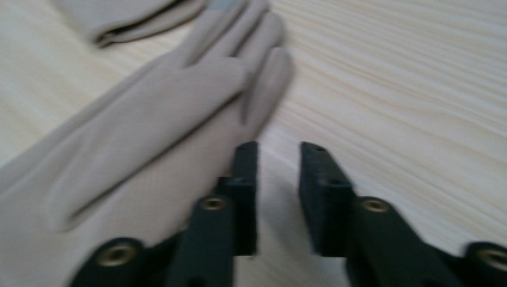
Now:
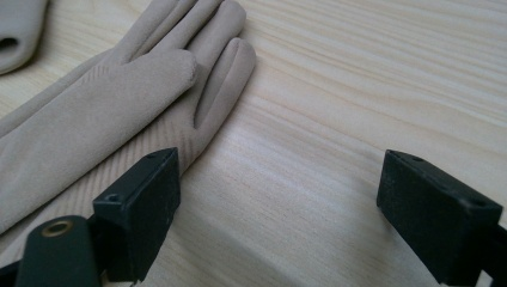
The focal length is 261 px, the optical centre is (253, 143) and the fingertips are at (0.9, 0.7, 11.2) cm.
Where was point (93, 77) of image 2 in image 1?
[158, 78]
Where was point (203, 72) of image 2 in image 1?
[251, 78]
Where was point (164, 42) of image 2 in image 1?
[217, 50]
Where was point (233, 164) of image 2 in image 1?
[269, 158]
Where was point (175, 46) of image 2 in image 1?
[226, 53]
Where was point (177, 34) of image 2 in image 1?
[228, 42]
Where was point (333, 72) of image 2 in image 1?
[359, 82]
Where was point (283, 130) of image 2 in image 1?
[313, 132]
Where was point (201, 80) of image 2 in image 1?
[249, 85]
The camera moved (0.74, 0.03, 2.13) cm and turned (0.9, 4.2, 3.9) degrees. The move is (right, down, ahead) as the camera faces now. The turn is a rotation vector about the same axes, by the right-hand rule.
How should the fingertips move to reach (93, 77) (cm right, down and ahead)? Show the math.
Match in image 1: (158, 78)
Lens distortion: small
Corrected for the turn = (158, 78) rotated by (-0.9, -4.2, -3.9) degrees = (132, 88)
Shift in x = 132 - 93 = 39 px
Pixels from centre = 132 - 253 = -121 px
Depth = (focal length * move right - pixels from centre * move ahead) / shift = (261 * 0.74 - (-121) * 2.13) / 39 = (193.14 - (-257.73)) / 39 = 450.87 / 39 = 11.6 cm
Right of the camera = (x - centre x) * depth / focal length = (93 - 253) * 11.6 / 261 = -7.1 cm
Down from the camera = (y - centre y) * depth / focal length = (77 - 143) * 11.6 / 261 = -2.9 cm
From the fingertips = (right, down, depth) - fingertips = (-7.1, -2.9, 11.6) - (0.9, 0.7, 11.2) = (-8.0, -3.6, 0.4) cm
Is that point where the fingertips would close? no
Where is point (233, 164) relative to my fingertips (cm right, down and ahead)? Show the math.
Match in image 1: (269, 158)
Lens distortion: small
Corrected for the turn = (269, 158) rotated by (-0.9, -4.2, -3.9) degrees = (251, 162)
Shift in x = 251 - 233 = 18 px
Pixels from centre = 251 - 253 = -2 px
Depth = (focal length * move right - pixels from centre * move ahead) / shift = (261 * 0.74 - (-2) * 2.13) / 18 = (193.14 - (-4.26)) / 18 = 197.4 / 18 = 11.0 cm
Right of the camera = (x - centre x) * depth / focal length = (233 - 253) * 11.0 / 261 = -0.8 cm
Down from the camera = (y - centre y) * depth / focal length = (164 - 143) * 11.0 / 261 = 0.9 cm
From the fingertips = (right, down, depth) - fingertips = (-0.8, 0.9, 11.0) - (0.9, 0.7, 11.2) = (-1.7, 0.2, -0.2) cm
Is that point where the fingertips would close? yes
